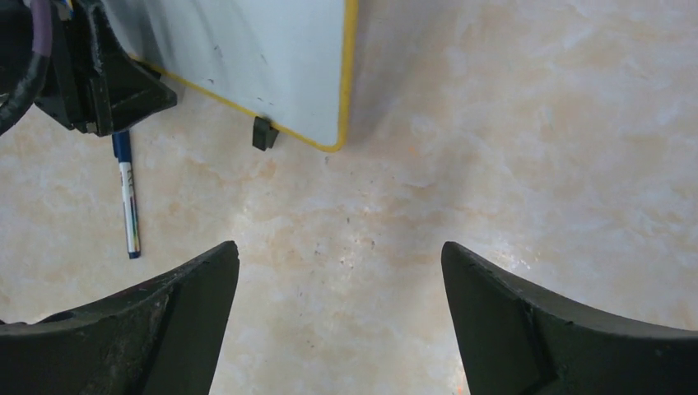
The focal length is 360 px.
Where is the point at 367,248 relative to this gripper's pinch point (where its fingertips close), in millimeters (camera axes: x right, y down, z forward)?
(20, 22, 159)

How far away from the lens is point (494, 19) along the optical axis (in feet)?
0.922

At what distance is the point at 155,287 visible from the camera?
0.089 meters

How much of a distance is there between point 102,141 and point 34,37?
0.614 feet

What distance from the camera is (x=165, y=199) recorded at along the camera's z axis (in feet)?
1.187

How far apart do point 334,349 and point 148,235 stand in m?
0.224

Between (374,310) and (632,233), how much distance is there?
0.672 ft

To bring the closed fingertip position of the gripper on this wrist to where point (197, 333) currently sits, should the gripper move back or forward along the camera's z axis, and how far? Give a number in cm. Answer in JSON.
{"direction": "back", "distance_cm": 4.6}

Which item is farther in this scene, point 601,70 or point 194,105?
point 194,105

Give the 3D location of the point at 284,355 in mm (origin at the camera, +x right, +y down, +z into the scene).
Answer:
(-60, 144, 328)

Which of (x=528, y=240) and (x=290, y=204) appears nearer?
(x=528, y=240)

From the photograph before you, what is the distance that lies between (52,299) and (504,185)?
49.5 cm

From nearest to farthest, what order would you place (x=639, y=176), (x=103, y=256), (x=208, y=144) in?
(x=639, y=176) → (x=208, y=144) → (x=103, y=256)

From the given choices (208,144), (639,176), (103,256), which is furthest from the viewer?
(103,256)

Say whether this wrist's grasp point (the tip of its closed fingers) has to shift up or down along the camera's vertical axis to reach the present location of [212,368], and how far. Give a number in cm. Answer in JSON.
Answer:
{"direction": "down", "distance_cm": 3.4}

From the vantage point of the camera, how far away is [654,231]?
25.3cm

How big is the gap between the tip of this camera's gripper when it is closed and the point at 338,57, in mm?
125

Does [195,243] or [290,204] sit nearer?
[290,204]

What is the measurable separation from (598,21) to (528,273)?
0.196 m

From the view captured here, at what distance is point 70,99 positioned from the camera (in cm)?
25.0

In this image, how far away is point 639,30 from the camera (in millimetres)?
256

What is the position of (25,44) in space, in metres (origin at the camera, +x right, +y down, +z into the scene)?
(-0.204, -0.098, 0.222)

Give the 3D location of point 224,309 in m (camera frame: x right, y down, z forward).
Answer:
(-0.044, 0.038, 0.125)

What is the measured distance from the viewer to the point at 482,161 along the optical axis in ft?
0.930

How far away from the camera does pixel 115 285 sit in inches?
14.91

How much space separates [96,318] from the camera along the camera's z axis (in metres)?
0.067

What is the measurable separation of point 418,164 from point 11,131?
18.74 inches
